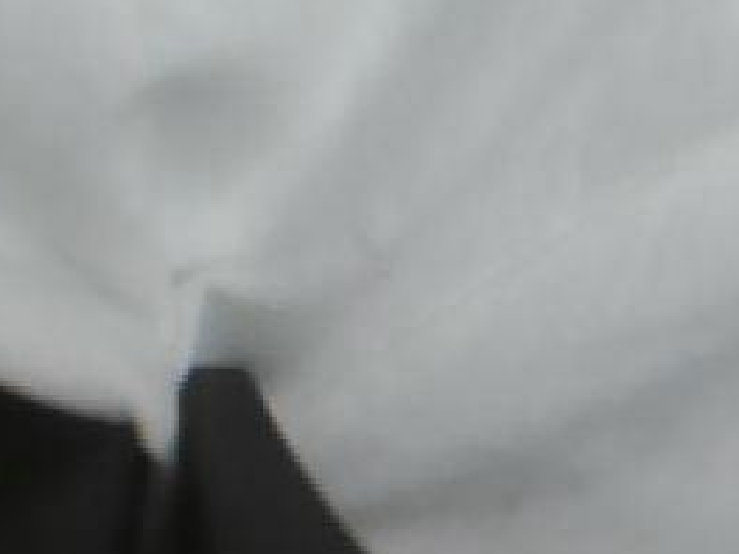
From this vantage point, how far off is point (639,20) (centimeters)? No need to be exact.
12 centimeters
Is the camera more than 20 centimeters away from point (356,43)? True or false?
false
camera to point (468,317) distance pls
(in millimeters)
123 millimeters
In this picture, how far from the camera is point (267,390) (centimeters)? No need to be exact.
12 centimeters
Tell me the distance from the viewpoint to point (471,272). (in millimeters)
123 millimeters
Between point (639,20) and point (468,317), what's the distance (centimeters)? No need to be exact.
3 centimeters
